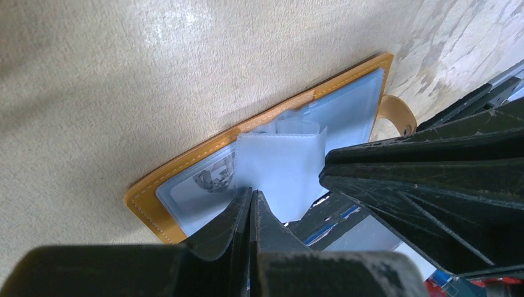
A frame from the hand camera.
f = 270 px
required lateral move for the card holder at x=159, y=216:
left
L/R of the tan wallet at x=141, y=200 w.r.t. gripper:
left
